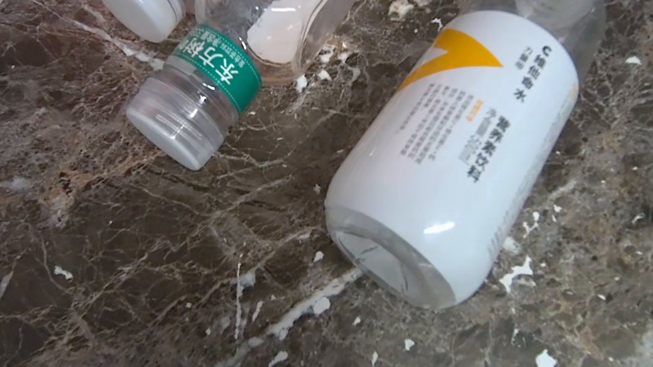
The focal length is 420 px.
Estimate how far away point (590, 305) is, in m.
0.194
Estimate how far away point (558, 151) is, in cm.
22.1
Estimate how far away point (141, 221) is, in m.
0.201
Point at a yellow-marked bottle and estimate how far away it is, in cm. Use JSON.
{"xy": [430, 187], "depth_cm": 13.7}
